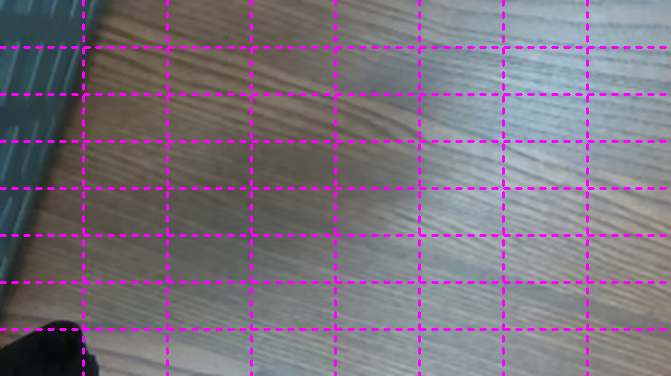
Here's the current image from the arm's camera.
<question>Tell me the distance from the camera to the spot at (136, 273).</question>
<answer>approximately 41.1 centimeters</answer>
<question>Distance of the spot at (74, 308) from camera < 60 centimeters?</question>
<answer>yes</answer>
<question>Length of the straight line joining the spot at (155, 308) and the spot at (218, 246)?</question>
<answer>approximately 4.9 centimeters</answer>
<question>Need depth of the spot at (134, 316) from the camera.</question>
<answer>approximately 41.5 centimeters</answer>
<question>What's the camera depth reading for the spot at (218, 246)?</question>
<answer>approximately 40.5 centimeters</answer>
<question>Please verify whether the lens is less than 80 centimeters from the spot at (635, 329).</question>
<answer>yes</answer>
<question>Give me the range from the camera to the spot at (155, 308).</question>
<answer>approximately 41.3 centimeters</answer>
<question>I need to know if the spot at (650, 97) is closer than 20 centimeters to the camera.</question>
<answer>no</answer>
